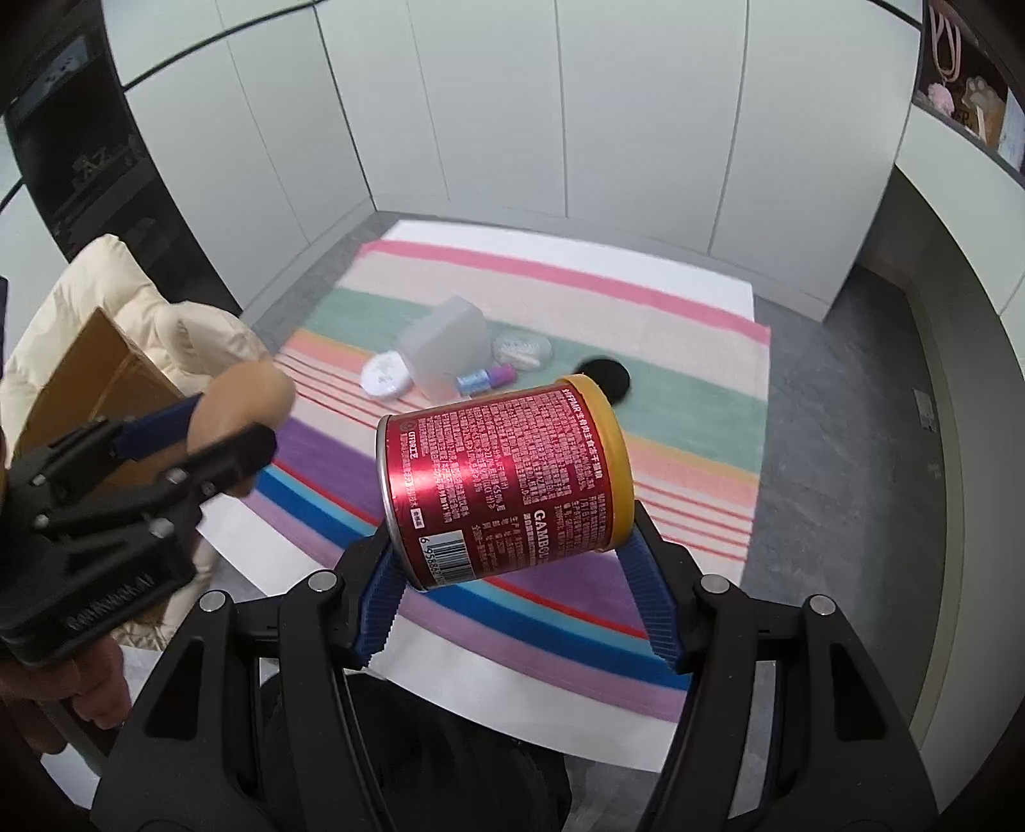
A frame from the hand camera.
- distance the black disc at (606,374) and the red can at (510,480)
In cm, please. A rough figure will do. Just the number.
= 29
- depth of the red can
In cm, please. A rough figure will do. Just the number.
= 9
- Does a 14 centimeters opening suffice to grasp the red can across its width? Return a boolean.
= True
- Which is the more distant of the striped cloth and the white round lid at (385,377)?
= white round lid
